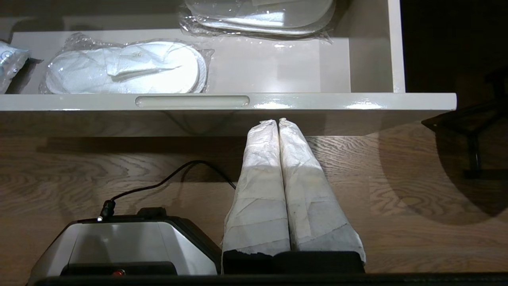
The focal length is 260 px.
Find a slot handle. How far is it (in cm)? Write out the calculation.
Pixel: (192, 101)
Edge pixels: (135, 102), (249, 101)
Apparent size = √((249 - 135)² + (102 - 101)²) = 114 px
Actual size ≈ 12.5 cm
Distance = focal length · actual size / apparent size = 260 · 12.5 / 114 = 28.5 cm
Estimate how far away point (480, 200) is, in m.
0.815
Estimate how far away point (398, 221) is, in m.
0.812
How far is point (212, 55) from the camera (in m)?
0.487
